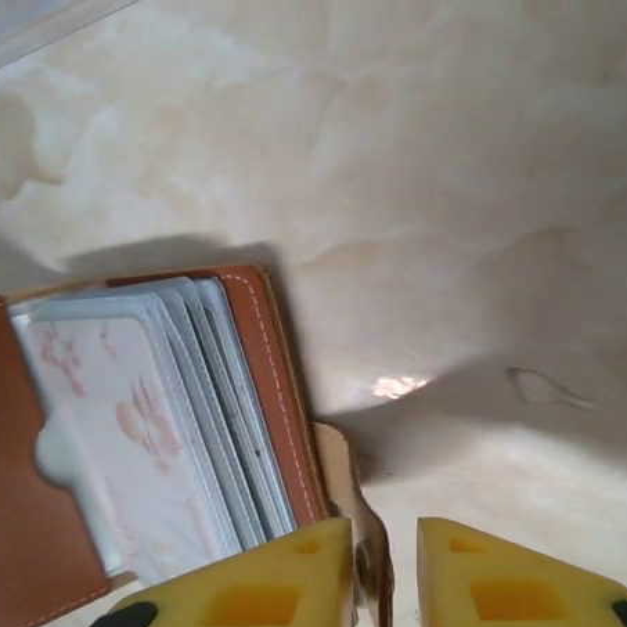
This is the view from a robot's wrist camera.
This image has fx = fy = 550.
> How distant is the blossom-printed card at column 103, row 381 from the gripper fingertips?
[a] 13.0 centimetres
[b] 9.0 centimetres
[b] 9.0 centimetres
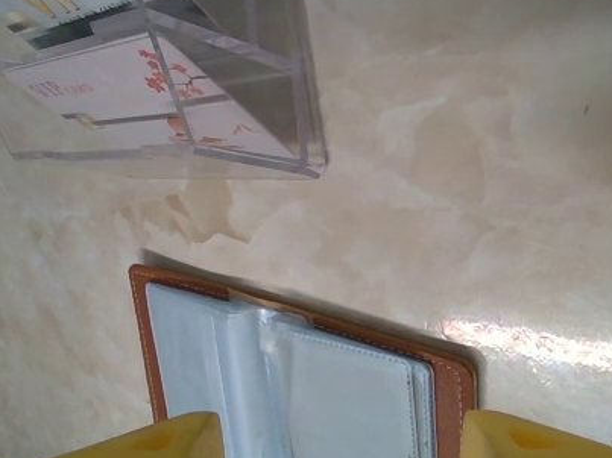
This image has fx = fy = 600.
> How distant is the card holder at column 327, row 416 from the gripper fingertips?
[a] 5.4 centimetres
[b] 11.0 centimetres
[b] 11.0 centimetres
